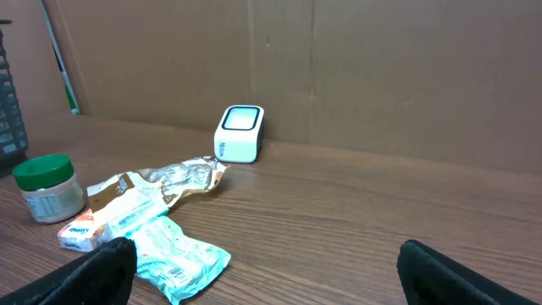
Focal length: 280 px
Q: Would sliding the green packet @ (181, 262) a little rightward in the image bring it nearer to the green-lidded jar @ (46, 178)?
A: no
Q: Viewing this photo the right way up, on which side of the green-lidded jar @ (46, 178) does the green packet @ (181, 262) appear: left or right?
A: right
